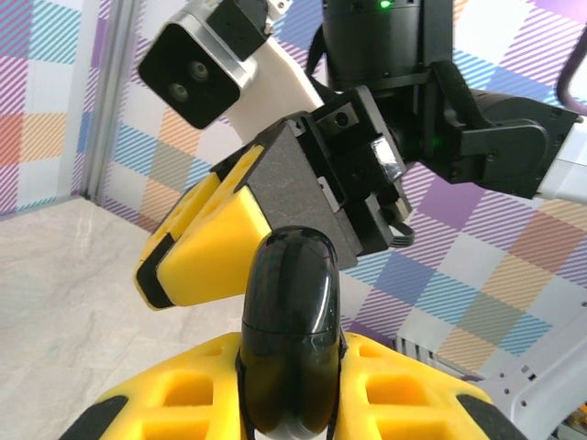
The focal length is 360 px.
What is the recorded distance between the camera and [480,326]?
691mm

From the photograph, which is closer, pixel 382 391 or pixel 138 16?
pixel 382 391

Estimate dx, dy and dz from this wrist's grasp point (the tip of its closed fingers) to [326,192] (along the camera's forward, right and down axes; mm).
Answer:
(49, 14, -46)

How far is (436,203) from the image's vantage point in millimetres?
645

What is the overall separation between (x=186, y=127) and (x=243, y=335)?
0.71m

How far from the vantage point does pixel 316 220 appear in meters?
0.13

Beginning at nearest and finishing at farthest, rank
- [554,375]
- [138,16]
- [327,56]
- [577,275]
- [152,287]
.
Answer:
1. [152,287]
2. [327,56]
3. [554,375]
4. [577,275]
5. [138,16]

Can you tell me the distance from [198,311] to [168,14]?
1.785ft

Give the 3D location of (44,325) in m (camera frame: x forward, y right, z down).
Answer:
(0.449, -0.307, 0.132)

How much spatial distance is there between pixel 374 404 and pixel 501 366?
31.58 inches

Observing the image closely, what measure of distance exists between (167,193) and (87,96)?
240 mm

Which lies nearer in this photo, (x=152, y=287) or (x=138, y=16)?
(x=152, y=287)

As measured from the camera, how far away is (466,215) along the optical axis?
25.15 inches

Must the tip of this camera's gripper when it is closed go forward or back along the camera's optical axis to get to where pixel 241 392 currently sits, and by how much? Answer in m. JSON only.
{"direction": "back", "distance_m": 0.020}

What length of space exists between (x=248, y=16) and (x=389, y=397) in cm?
14.3

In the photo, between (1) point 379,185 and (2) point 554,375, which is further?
(2) point 554,375

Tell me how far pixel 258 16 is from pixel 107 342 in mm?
455

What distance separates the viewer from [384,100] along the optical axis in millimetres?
221

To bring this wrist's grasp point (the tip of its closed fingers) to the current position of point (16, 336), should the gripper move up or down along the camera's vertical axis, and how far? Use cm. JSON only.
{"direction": "down", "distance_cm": 10.2}

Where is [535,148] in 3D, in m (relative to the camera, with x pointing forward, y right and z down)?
(0.208, 0.144, -0.042)

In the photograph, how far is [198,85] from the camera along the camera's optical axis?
6.29 inches

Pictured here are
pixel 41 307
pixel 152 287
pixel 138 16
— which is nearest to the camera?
pixel 152 287

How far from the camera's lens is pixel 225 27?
0.15 m

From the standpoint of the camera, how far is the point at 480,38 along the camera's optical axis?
21.98 inches

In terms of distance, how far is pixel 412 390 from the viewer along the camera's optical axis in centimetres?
6.9

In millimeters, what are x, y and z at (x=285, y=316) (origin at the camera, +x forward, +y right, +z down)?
(66, 0, 18)

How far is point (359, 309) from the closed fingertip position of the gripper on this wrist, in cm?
68.1
